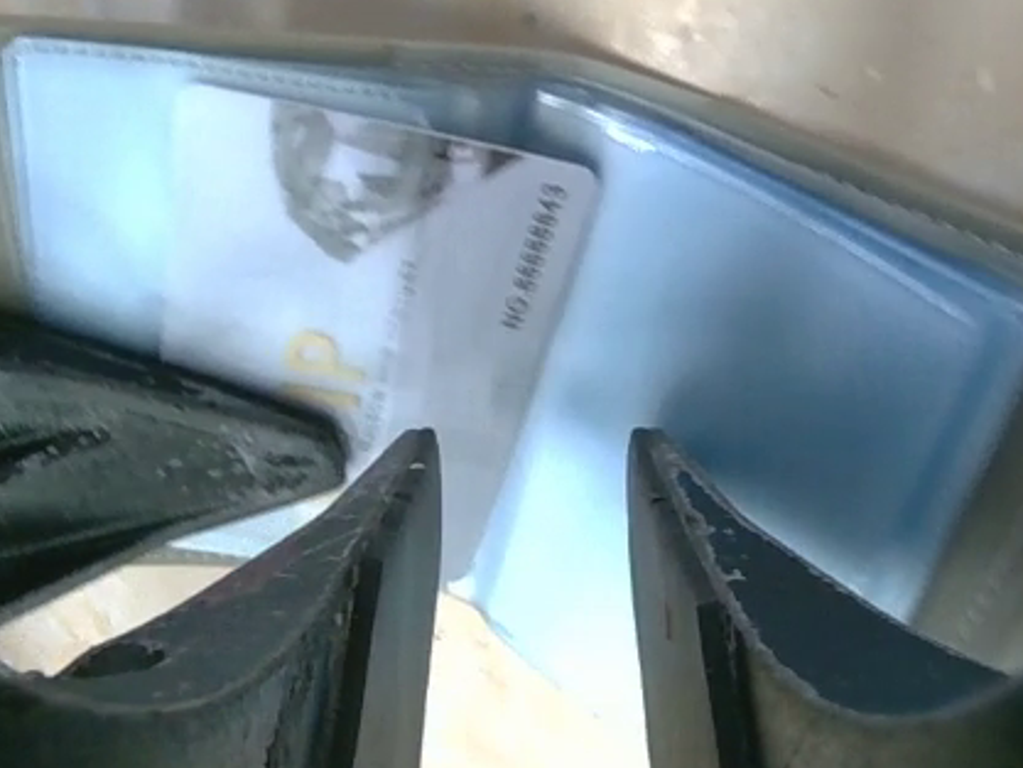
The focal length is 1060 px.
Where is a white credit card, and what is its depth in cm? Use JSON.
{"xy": [371, 253], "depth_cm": 14.3}
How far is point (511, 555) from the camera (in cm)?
16.7
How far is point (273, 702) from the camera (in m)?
0.063
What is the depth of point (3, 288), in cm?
14.8
